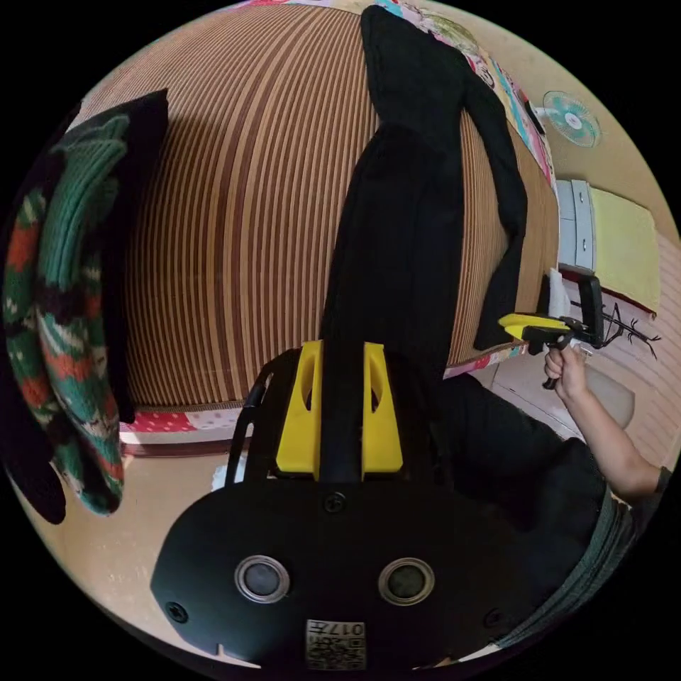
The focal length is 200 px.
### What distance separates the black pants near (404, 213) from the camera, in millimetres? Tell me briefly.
Looking through the camera, the black pants near (404, 213) is about 300 mm away.

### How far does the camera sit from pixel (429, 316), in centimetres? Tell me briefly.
The depth of pixel (429, 316) is 39.9 cm.

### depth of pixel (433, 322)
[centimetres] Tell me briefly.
From where the picture was taken, pixel (433, 322) is about 40.9 cm away.

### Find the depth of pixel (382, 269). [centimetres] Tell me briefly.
Pixel (382, 269) has a depth from the camera of 32.2 cm.

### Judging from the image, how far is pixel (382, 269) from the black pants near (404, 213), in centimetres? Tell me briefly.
The segment joining pixel (382, 269) and the black pants near (404, 213) has a length of 11.6 cm.

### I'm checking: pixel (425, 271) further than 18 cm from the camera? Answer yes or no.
yes

